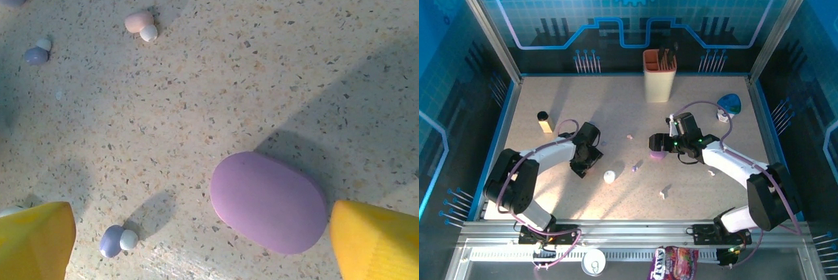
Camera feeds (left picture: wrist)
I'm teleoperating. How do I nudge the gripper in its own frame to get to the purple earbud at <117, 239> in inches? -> 2.1 inches to the left, 4.0 inches down and 3.0 inches forward
